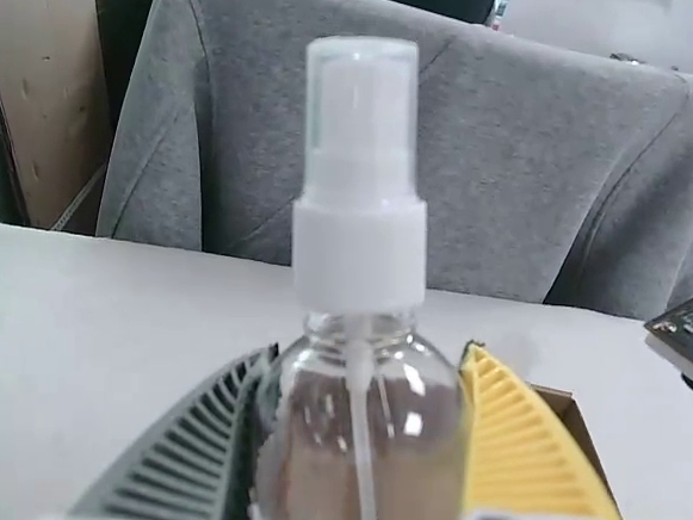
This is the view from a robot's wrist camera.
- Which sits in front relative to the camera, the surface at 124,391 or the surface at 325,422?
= surface at 325,422
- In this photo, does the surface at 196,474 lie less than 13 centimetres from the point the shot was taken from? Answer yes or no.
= Yes
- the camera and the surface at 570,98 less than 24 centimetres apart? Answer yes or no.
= No
